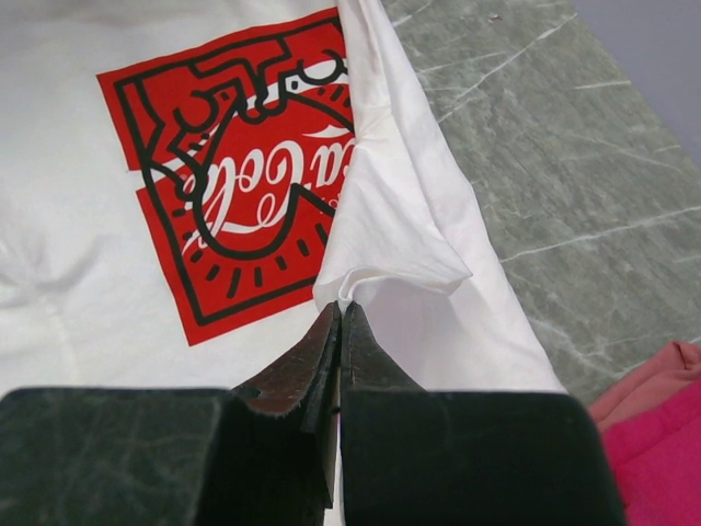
Query: Depth-wise, how much farther is the surface at column 586, row 161 than the surface at column 107, row 213? In mm, please. Just the number.
Result: 65
Query: Depth-wise, how much farther is the surface at column 375, row 54 than the surface at column 134, row 397? In mm, please. Just the number.
Result: 343
Query: Depth-wise, how much farther is the surface at column 225, row 71 than the surface at column 53, row 227? In mm, please. Just the number.
Result: 51
Query: What depth would a depth sensor at the camera report for the surface at column 362, row 59? In mm, please. Just the number.
Result: 379
